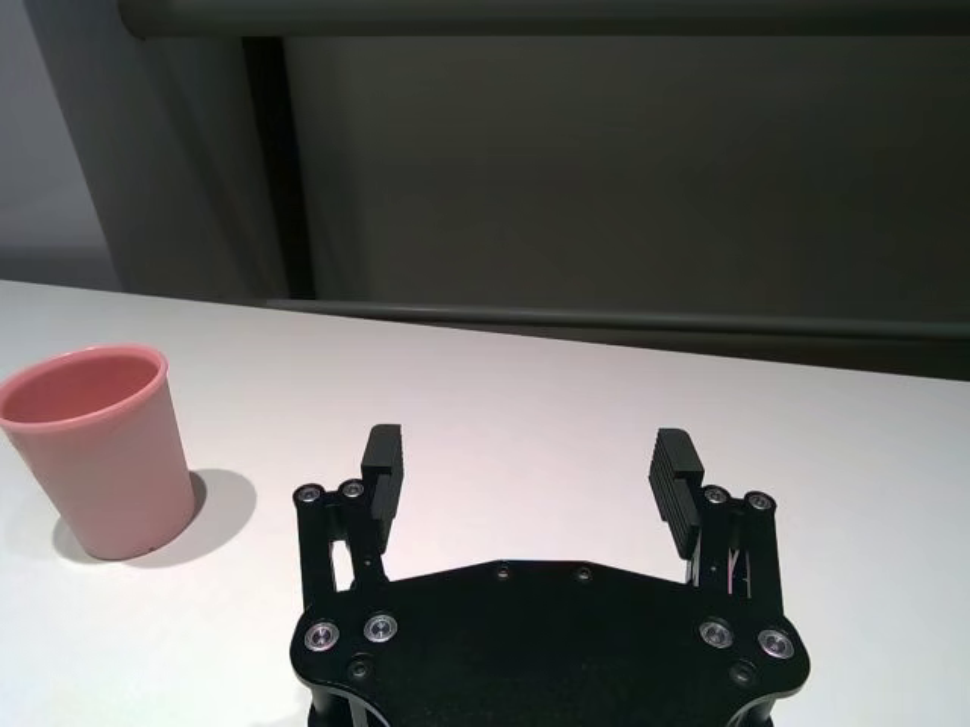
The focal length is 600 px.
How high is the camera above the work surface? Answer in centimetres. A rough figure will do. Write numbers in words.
Twenty-two centimetres
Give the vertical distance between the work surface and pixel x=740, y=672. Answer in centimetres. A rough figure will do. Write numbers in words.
Twelve centimetres
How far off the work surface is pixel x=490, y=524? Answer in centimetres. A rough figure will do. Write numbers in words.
Zero centimetres
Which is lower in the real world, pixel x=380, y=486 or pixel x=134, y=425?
Pixel x=134, y=425
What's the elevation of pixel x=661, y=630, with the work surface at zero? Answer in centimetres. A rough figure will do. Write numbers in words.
Thirteen centimetres
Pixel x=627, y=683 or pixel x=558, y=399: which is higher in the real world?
Pixel x=627, y=683
